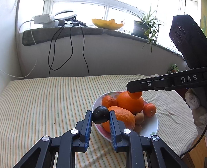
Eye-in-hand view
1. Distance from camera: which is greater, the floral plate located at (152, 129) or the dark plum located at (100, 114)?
The floral plate.
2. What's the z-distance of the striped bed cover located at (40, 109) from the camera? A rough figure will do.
About 21 centimeters.
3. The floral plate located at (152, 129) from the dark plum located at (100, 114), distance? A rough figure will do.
About 17 centimeters.
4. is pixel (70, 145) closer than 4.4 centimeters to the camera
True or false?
False.
